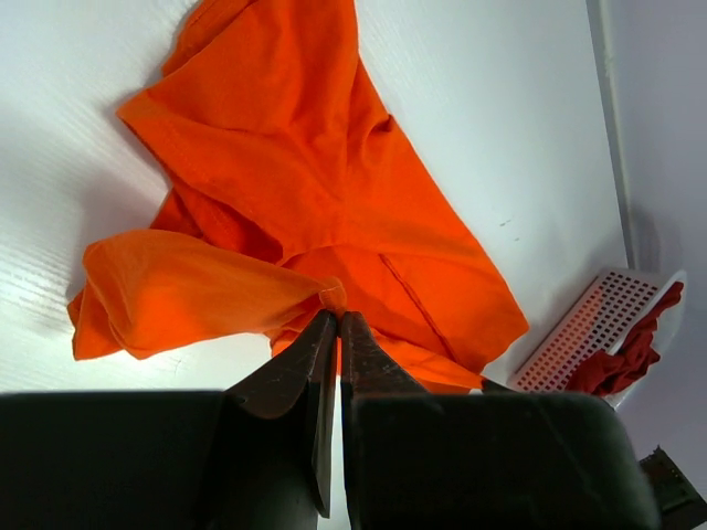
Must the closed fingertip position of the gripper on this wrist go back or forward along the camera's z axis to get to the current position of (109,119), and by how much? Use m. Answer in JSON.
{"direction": "forward", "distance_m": 0.100}

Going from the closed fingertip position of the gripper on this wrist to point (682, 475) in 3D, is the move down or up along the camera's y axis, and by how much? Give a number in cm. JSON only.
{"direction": "down", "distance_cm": 19.4}

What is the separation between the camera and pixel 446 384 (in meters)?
0.532

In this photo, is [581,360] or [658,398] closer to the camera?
[581,360]

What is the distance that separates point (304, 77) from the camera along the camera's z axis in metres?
0.291

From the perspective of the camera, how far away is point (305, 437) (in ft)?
0.232

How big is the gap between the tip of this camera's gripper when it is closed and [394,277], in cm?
29.9

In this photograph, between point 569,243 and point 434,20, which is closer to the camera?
point 434,20

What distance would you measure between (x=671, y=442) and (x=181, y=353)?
2.703 ft

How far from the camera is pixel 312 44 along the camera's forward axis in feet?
0.912

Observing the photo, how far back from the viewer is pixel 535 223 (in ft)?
1.812

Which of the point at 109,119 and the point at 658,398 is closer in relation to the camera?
the point at 109,119

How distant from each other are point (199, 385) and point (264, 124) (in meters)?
0.225

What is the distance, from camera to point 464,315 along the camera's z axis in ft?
1.784

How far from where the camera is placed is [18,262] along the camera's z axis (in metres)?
0.255

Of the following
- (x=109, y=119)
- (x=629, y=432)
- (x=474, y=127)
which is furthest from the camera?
(x=629, y=432)

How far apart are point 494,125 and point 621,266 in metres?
0.498

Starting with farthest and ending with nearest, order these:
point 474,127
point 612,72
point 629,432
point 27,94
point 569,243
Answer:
point 629,432 → point 569,243 → point 612,72 → point 474,127 → point 27,94

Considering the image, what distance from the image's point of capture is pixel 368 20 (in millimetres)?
310

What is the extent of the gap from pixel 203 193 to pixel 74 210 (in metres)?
0.076

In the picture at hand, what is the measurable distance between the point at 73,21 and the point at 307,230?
0.616ft

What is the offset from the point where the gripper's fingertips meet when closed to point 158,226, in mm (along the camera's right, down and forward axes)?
(-127, -46, 140)

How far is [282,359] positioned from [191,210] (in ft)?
0.724

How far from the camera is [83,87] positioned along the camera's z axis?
0.236 metres

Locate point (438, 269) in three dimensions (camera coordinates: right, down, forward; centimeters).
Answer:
(8.9, -0.1, 47.1)

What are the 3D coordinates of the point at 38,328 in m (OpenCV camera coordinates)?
(-0.207, 0.037, 0.278)

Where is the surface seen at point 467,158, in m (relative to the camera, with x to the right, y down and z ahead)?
(0.111, -0.112, 0.431)
